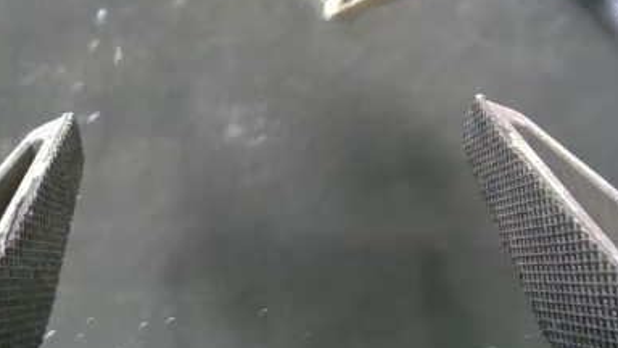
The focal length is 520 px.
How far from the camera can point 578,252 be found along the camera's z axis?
0.093m

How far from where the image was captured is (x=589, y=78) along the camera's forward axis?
339 millimetres

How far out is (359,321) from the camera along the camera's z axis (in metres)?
0.249

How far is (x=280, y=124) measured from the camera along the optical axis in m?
0.285

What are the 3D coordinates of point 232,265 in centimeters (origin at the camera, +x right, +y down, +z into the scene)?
(-3.7, 4.3, 24.8)

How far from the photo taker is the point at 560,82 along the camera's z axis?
334mm

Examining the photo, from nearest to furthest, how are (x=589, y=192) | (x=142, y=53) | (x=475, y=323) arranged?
(x=589, y=192) → (x=475, y=323) → (x=142, y=53)

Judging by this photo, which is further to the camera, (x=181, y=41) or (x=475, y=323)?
(x=181, y=41)

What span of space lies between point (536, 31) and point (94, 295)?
0.306 metres

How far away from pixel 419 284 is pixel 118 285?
0.142 m

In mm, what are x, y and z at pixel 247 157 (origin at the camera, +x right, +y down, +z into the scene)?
(-33, -9, 273)

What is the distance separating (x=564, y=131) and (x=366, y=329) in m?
0.169

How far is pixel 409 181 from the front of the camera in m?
0.286

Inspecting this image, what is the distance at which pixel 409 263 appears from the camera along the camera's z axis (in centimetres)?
26.6

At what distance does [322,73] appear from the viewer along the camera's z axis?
304 millimetres

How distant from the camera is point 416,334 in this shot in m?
0.251

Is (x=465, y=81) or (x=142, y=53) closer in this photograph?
(x=142, y=53)

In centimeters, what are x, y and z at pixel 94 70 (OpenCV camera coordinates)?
(-12.1, -5.8, 27.6)

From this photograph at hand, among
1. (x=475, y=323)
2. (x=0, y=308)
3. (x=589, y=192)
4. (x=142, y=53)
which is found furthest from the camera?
(x=142, y=53)

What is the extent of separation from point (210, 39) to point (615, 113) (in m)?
0.242

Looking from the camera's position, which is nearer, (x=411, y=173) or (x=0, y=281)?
(x=0, y=281)

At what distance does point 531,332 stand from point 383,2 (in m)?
0.204

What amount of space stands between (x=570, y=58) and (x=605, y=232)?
28.5 centimetres
